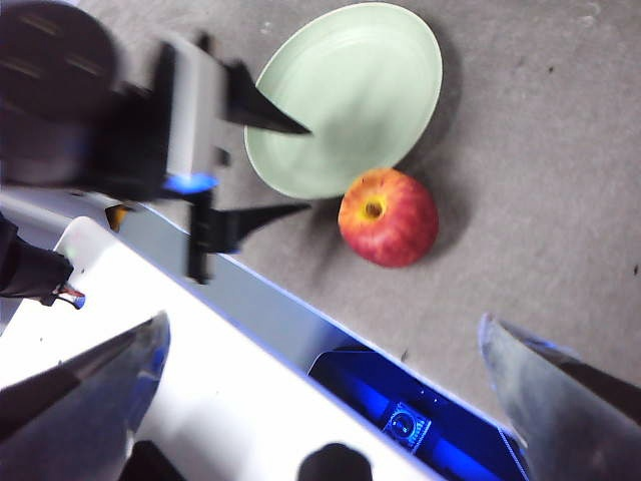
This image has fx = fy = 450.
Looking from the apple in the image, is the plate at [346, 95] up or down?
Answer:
up
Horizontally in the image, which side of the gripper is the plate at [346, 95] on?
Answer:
right
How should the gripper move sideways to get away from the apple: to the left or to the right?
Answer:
left
